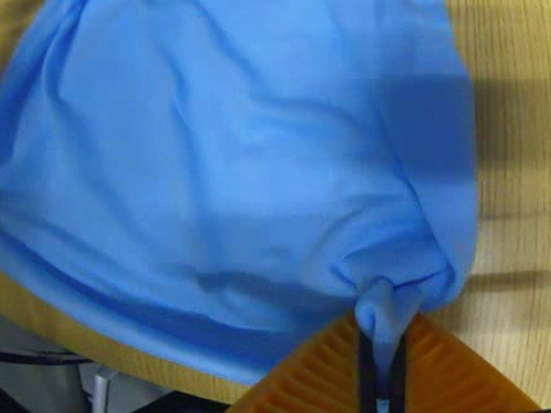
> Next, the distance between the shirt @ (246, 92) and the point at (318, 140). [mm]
40 mm
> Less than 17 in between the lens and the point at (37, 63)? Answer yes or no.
yes
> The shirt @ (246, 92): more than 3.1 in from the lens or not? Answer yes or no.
yes
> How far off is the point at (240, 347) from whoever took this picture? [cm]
16.6 cm
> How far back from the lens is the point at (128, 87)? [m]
0.185 m
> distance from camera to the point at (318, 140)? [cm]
15.6 cm
